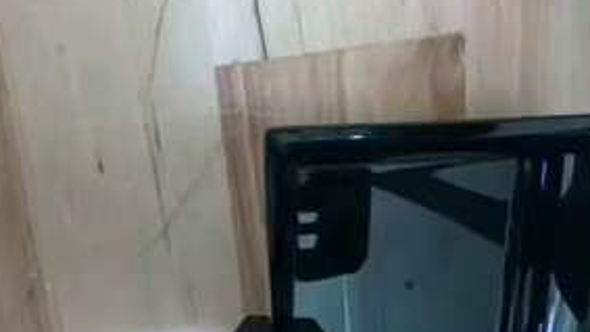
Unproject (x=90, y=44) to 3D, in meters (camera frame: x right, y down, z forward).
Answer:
(-0.031, -0.018, 0.102)

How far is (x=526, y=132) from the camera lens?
0.122m

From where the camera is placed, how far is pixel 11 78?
3.90 inches

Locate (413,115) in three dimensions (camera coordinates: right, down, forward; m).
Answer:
(0.020, -0.008, 0.122)

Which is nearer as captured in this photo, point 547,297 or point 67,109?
point 67,109

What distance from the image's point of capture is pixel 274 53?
0.367 feet

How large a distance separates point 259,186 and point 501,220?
0.146 ft

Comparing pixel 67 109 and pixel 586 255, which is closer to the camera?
pixel 67 109

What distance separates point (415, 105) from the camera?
0.122 meters

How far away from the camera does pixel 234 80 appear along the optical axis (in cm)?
11.0

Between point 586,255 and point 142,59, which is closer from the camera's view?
point 142,59

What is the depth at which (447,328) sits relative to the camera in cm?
12.6

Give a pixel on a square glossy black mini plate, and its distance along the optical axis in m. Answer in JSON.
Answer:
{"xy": [451, 264], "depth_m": 0.124}

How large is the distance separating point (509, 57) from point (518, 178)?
0.022 metres

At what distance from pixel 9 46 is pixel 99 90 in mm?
14

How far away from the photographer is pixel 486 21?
0.407ft

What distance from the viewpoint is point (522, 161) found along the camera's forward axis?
0.404 ft

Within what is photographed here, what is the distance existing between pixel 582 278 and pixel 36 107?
102 mm
